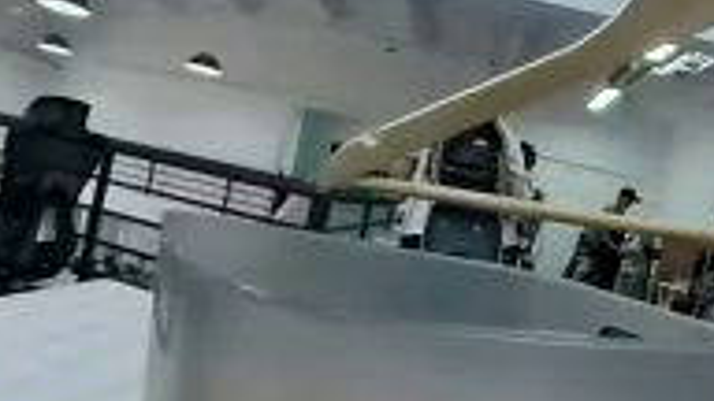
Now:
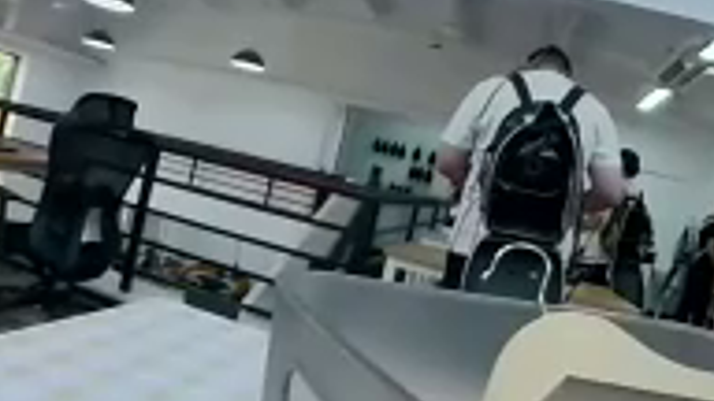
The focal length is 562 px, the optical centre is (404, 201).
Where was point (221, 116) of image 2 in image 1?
[176, 120]
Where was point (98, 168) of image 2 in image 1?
[53, 171]
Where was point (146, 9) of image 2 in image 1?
[102, 13]
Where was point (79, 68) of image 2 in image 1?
[35, 72]
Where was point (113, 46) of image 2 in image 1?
[68, 50]
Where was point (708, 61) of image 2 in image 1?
[653, 61]
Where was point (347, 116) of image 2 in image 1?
[303, 119]
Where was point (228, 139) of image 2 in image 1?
[183, 142]
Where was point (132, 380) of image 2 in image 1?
[76, 342]
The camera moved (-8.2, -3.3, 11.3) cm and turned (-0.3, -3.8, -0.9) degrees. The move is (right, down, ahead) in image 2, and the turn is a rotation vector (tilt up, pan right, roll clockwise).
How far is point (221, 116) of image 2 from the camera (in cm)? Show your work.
Match in image 1: (176, 120)
Lens distortion: too large to triangulate
Depth: about 575.7 cm
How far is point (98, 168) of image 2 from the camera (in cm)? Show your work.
Match in image 1: (53, 171)
Lens distortion: too large to triangulate
Depth: about 245.9 cm
